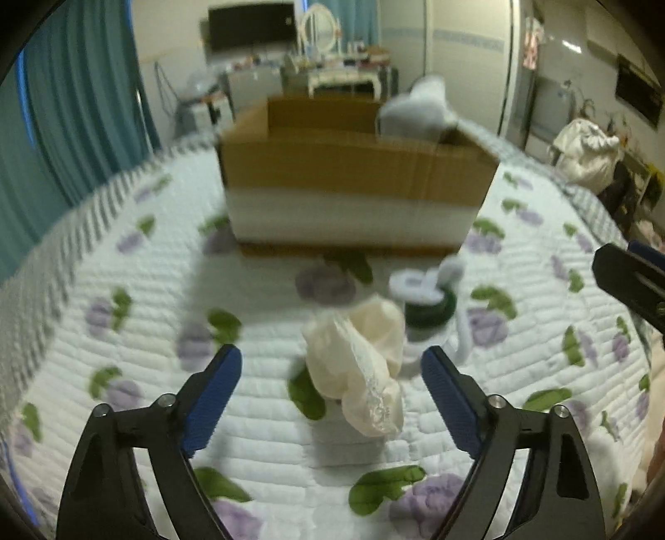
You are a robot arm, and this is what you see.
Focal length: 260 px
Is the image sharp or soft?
Somewhat soft and blurry
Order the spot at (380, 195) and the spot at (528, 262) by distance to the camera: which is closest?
spot at (380, 195)
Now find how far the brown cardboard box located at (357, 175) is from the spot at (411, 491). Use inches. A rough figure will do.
8
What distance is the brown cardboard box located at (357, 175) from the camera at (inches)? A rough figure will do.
6
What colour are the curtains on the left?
Teal
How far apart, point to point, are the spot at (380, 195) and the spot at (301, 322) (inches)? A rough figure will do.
4
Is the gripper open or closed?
The gripper is open.
